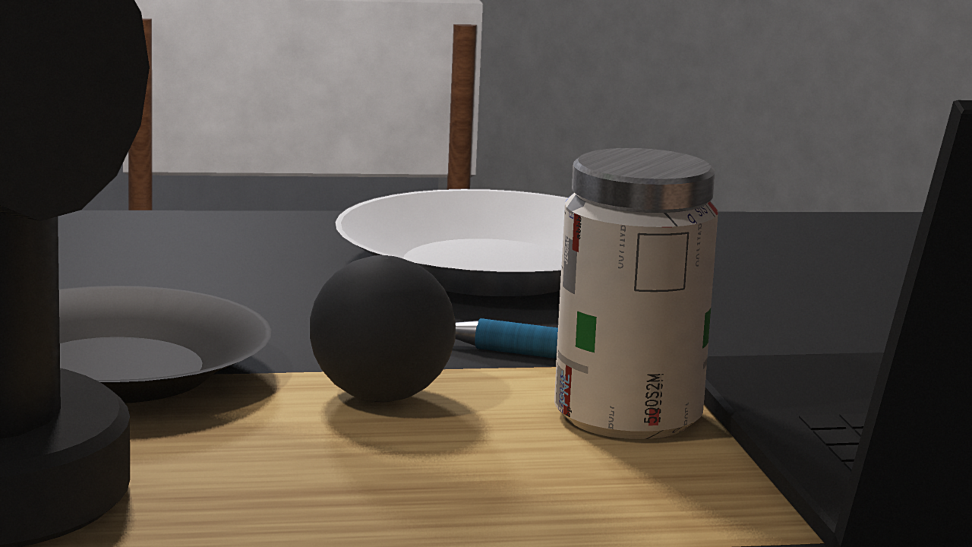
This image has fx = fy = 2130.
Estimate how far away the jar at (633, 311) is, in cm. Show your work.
Actual span: about 12.9 cm
Opposite edges: (625, 437), (645, 149)
Span in the image = sqrt((645 - 625)^2 + (437 - 149)^2) = 289 px
Depth = focal length * actual span / span in the image = 2130 * 12.9 / 289 = 95.1 cm
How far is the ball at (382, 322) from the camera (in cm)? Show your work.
Actual span: about 6.5 cm
Opposite edges: (382, 255), (382, 401)
Span in the image = 401 - 255 = 146 px
Depth = focal length * actual span / span in the image = 2130 * 6.5 / 146 = 94.8 cm
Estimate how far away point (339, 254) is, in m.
1.213
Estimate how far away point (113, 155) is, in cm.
81.3
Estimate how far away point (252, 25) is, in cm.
249.0
